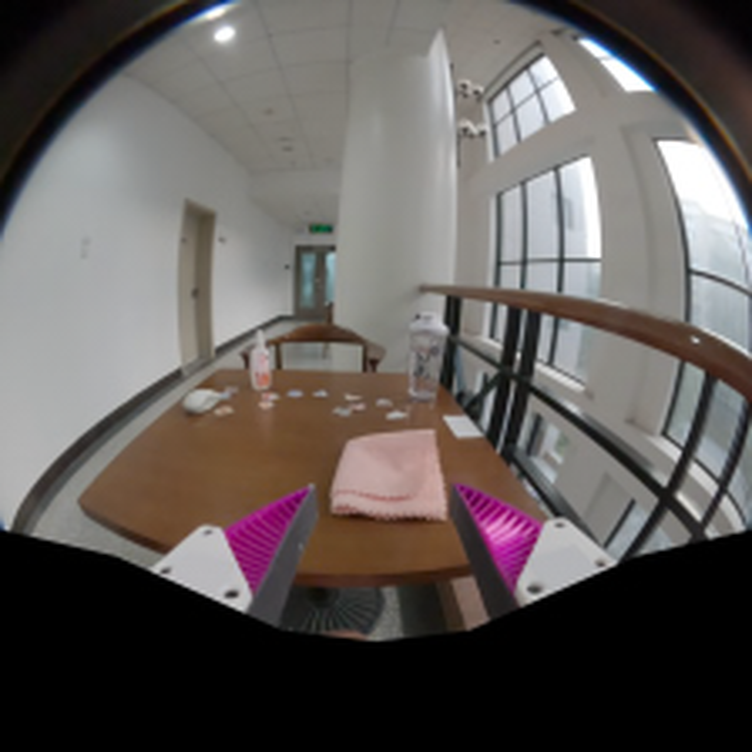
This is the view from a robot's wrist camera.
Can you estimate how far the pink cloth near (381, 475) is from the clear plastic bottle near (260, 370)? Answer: Roughly 17.5 inches
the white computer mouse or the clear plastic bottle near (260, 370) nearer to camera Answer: The white computer mouse
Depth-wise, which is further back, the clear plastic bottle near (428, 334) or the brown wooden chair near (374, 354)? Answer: The brown wooden chair
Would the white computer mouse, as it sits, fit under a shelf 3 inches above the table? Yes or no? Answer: Yes
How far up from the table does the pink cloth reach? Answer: Roughly 1.9 inches
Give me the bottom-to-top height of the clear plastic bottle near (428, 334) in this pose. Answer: Roughly 7.7 inches
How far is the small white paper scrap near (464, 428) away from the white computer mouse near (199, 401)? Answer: Roughly 22.4 inches
